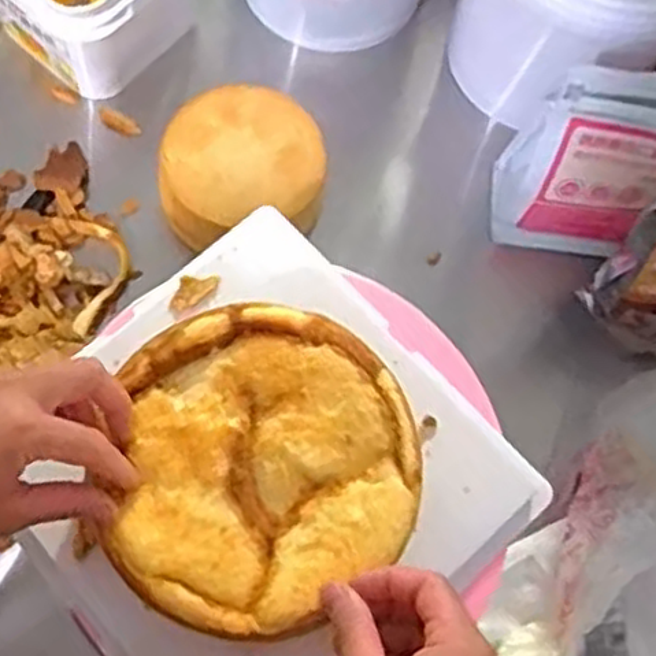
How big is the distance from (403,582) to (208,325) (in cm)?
17.8

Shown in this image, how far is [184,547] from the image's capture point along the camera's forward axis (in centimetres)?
48.2

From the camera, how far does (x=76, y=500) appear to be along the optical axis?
18.13 inches

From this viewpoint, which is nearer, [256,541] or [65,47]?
[256,541]

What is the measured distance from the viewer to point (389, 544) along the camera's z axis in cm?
49.0

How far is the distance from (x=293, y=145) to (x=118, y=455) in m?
0.343

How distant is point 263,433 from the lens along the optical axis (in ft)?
1.668

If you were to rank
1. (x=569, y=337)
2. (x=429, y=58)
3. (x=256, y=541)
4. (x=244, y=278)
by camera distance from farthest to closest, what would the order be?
(x=429, y=58)
(x=569, y=337)
(x=244, y=278)
(x=256, y=541)

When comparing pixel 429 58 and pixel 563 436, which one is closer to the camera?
pixel 563 436

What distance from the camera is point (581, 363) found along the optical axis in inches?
29.97

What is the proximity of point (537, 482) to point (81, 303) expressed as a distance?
14.90 inches

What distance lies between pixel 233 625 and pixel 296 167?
0.377m

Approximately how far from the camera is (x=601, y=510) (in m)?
0.672

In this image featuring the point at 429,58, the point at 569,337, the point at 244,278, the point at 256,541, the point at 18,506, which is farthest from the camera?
the point at 429,58

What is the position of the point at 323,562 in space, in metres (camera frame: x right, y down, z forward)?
(-0.003, 0.125, 0.482)

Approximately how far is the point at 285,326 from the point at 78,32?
0.315 meters

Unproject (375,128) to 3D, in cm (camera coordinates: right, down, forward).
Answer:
(4.7, -20.2, 90.3)

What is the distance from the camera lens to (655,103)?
64.9 centimetres

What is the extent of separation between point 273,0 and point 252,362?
17.54 inches

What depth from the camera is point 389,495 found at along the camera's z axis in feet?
1.643

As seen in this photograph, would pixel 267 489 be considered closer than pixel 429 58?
Yes

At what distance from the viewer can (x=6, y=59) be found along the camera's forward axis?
818mm

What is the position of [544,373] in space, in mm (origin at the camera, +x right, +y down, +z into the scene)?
(185, 39, 797)
